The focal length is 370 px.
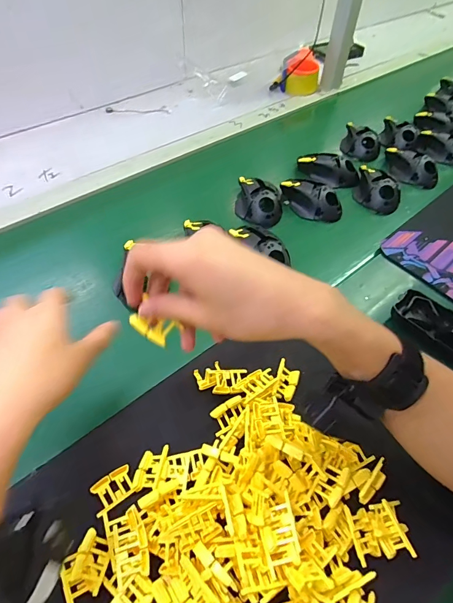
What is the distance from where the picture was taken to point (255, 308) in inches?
9.84

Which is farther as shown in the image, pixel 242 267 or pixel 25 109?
pixel 25 109

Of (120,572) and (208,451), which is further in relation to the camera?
(208,451)

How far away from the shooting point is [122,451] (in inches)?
16.05

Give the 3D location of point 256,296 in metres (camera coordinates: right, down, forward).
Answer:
(0.020, -0.004, 0.249)

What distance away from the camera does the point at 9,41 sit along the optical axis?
2.155 ft

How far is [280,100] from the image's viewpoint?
88.6cm

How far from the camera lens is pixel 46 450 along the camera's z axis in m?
0.360

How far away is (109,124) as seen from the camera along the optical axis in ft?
2.646

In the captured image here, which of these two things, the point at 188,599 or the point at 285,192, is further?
the point at 285,192

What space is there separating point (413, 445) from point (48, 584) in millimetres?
285

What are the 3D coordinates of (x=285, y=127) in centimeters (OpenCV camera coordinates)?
(16.0, -47.2, 98.7)

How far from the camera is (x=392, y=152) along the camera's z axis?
0.693 metres

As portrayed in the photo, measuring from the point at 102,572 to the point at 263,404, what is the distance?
0.625 feet

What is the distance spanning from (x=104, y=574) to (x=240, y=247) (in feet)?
0.925

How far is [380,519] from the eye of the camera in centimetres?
32.2

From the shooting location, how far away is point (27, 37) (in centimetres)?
66.7

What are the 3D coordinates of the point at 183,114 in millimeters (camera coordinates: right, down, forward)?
(-99, -428, 834)

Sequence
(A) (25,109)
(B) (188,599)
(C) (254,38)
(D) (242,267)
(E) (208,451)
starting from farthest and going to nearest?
(C) (254,38) → (A) (25,109) → (E) (208,451) → (B) (188,599) → (D) (242,267)

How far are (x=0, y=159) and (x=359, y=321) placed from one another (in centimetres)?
72.7

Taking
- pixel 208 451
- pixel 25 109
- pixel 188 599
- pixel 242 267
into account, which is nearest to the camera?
pixel 242 267

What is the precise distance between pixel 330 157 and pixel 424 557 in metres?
0.601

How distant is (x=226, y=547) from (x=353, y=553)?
4.41 inches
